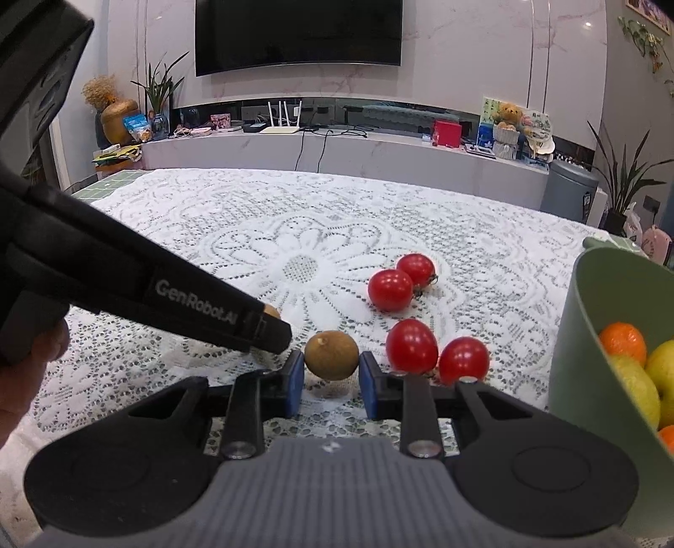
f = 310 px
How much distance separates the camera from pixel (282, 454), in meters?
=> 0.052 m
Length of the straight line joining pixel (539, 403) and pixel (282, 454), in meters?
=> 0.177 m
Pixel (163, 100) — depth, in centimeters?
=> 170.4 cm
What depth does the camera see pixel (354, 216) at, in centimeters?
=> 36.5 cm
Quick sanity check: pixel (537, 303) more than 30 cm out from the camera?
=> no
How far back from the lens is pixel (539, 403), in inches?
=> 6.1 in
